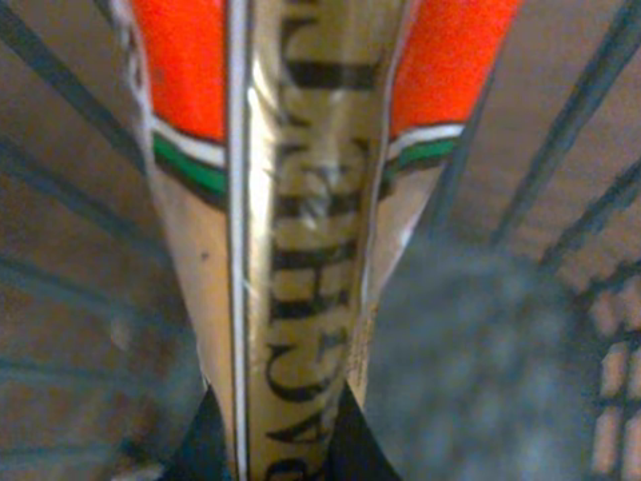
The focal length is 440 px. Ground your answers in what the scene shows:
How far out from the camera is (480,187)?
220 mm

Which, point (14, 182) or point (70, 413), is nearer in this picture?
point (14, 182)

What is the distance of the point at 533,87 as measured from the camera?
0.507 ft

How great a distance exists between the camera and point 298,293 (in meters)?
0.054

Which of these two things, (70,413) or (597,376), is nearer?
(70,413)

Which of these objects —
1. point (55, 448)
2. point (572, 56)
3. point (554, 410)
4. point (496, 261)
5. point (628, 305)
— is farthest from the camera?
point (496, 261)

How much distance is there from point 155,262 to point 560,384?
227 millimetres

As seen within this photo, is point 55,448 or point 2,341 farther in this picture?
point 55,448

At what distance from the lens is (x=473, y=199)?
0.762ft

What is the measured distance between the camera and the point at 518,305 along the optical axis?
0.257m

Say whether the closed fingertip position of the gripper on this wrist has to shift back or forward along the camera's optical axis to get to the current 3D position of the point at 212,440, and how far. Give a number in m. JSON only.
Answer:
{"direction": "back", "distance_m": 0.031}

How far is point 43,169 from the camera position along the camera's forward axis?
15.5 centimetres

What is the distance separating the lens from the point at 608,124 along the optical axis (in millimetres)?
160

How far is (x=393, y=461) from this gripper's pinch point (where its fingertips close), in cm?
17.9

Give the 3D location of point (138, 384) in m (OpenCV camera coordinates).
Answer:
(-0.104, 0.082, 0.238)

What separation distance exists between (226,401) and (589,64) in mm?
147

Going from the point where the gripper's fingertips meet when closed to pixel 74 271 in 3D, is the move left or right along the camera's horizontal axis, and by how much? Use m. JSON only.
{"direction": "left", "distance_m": 0.097}

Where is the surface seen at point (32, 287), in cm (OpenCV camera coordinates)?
(-11.4, 1.9, 16.1)

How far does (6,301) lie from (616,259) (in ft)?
0.865

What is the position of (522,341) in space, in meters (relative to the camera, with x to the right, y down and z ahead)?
(0.112, 0.056, 0.251)

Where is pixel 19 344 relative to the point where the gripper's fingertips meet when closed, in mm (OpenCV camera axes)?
(-110, 7, 66)

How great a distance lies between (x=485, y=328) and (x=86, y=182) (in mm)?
222

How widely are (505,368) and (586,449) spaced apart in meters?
0.051

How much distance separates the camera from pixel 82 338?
7.54 inches

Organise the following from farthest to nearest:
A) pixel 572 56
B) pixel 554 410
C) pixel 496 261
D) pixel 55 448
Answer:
pixel 496 261 → pixel 554 410 → pixel 55 448 → pixel 572 56

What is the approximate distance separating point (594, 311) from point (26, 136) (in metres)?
0.272

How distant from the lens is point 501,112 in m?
0.170
